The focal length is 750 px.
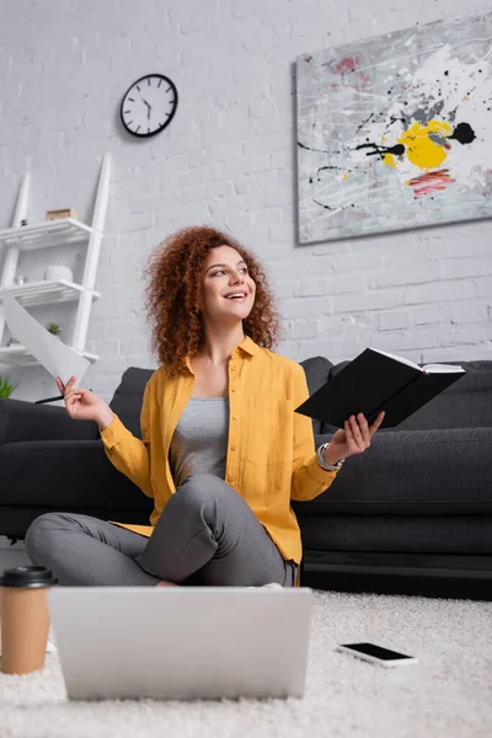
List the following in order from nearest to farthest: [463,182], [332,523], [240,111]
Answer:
[332,523], [463,182], [240,111]

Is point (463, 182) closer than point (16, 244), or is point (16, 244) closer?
point (463, 182)

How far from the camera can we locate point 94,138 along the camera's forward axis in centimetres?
388

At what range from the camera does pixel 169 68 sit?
3.74m

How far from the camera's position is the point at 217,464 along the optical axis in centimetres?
174

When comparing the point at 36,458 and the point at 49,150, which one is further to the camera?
the point at 49,150

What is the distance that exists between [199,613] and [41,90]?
12.6ft

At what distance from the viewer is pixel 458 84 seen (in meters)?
3.06

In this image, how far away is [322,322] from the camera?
3246 mm

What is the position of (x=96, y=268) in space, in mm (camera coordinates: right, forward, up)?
(-747, 3768, 501)

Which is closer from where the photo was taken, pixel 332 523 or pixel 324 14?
pixel 332 523

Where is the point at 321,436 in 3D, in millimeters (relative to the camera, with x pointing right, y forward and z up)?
(223, 2223, -198)

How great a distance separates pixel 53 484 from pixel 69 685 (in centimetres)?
158

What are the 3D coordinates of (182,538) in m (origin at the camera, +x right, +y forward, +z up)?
(-0.12, 1.44, -0.32)

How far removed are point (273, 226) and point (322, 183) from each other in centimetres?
30

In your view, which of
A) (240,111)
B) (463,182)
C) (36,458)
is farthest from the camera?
(240,111)

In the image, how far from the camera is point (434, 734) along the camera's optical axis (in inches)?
32.0

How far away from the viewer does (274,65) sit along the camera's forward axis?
350 centimetres

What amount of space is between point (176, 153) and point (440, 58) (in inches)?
51.0

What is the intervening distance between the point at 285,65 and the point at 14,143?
1.57 metres

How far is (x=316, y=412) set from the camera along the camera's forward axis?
1536mm

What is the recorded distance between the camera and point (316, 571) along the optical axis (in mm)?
2287

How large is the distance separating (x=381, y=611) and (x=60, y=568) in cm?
73
